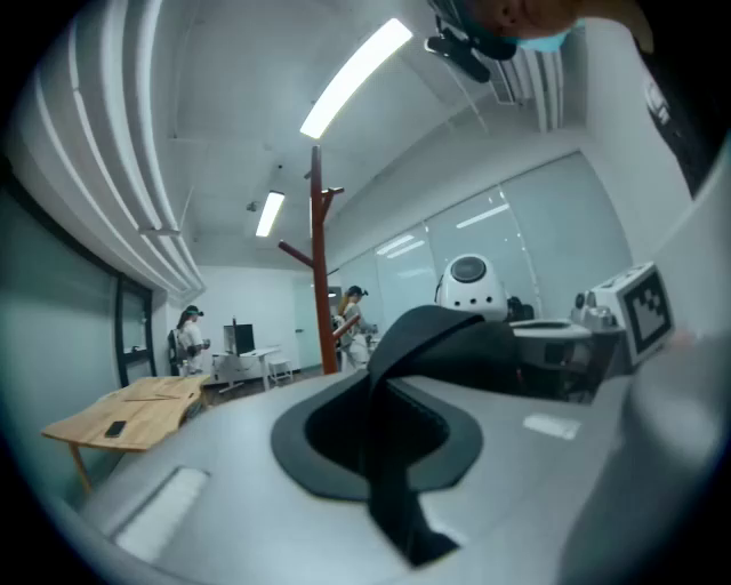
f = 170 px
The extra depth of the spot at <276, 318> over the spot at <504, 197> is 2.25 meters.
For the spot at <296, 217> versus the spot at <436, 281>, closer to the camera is the spot at <436, 281>.
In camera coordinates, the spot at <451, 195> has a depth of 2.15 meters.
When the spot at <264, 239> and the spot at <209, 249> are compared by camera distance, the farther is the spot at <264, 239>.
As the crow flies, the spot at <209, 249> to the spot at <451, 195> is 5.01 meters.
